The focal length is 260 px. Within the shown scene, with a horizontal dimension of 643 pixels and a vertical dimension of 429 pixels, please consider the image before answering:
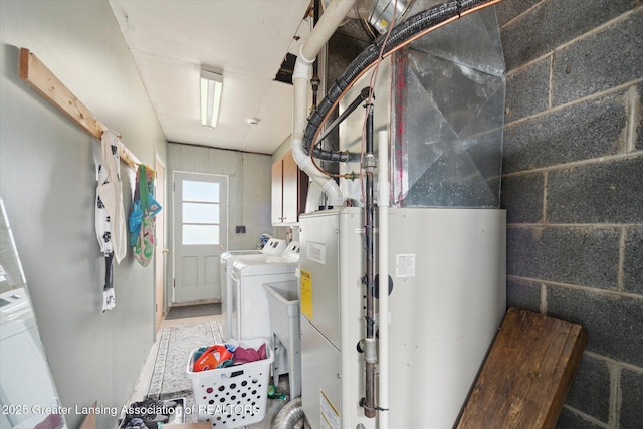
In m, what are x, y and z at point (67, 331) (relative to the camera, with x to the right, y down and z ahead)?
(-1.07, 0.49, 1.08)

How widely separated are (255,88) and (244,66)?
358 mm

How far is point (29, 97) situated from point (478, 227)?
185cm

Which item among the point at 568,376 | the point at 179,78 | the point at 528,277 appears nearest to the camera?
the point at 568,376

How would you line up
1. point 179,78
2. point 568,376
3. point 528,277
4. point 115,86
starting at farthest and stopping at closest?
1. point 179,78
2. point 115,86
3. point 528,277
4. point 568,376

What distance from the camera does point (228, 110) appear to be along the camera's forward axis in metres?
3.01

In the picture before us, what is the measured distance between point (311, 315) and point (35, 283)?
3.52ft

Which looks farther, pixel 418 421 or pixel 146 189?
pixel 146 189

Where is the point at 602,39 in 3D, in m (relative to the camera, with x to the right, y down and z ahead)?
(1.15, -0.71, 1.04)

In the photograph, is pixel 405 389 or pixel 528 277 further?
pixel 528 277

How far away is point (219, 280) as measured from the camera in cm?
443

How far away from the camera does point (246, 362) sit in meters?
1.68

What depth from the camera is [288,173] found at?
2.84 meters

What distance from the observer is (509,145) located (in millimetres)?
1362

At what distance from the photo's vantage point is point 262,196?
471 centimetres

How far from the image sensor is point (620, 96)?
1.00 meters

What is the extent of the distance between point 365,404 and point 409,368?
0.24m

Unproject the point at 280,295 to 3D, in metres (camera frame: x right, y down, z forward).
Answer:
(-0.30, 0.61, 1.91)

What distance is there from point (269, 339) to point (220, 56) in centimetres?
235

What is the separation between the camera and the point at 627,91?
0.98m

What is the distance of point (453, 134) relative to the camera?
3.91 ft

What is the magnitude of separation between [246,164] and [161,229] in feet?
5.91

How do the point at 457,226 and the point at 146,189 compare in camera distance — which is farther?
the point at 146,189
